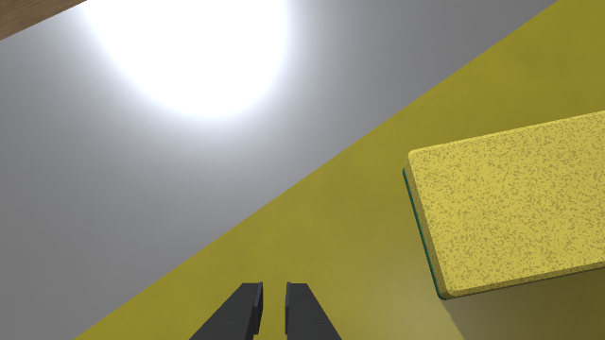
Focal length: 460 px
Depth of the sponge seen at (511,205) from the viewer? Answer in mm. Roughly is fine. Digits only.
200
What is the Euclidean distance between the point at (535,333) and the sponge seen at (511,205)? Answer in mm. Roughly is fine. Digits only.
59
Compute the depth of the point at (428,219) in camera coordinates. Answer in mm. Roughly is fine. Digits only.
202
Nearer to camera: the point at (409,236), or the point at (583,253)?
point at (583,253)
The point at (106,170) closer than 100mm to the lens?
No.
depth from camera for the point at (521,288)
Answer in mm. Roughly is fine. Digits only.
211
